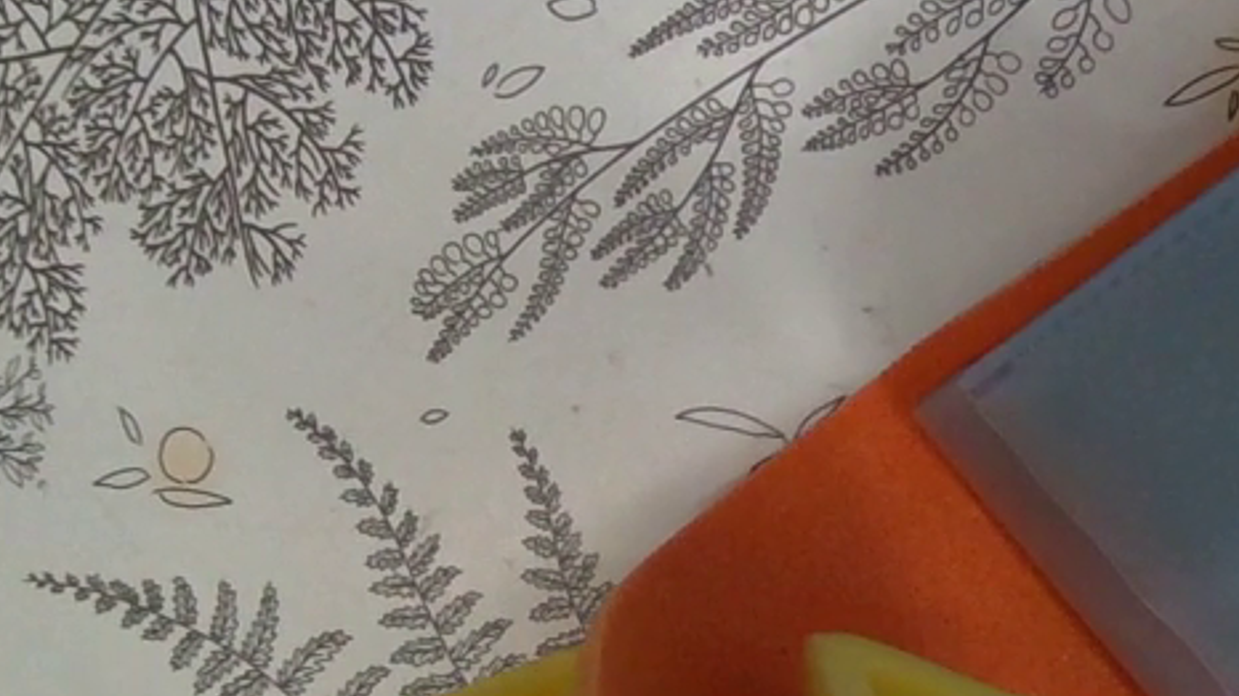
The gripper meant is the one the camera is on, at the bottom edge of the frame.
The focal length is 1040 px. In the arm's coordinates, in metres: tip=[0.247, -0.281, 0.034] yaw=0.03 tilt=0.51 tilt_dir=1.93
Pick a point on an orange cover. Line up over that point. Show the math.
Orange cover: pixel (854, 535)
Spot straight below the gripper: (734, 652)
Gap right in the picture ≈ 0.012 m
Gap up in the picture ≈ 0.012 m
Picture right, in the arm's axes = (cos(yaw), sin(yaw)) = (cos(0.03), sin(0.03)) = (1.000, 0.030)
Picture up, in the arm's axes = (-sin(yaw), cos(yaw)) = (-0.030, 1.000)
Move = gap right * picture right + gap up * picture up = 0.012 * (1.000, 0.030) + 0.012 * (-0.030, 1.000) = (0.012, 0.012) m
Target = tip + move = (0.247, -0.281) + (0.012, 0.012) = (0.259, -0.269) m
Distance to move = sqrt(0.012^2 + 0.012^2) = 0.017 m
Lined up before moving (within 0.02 m)? 0.017 < 0.02, so yes
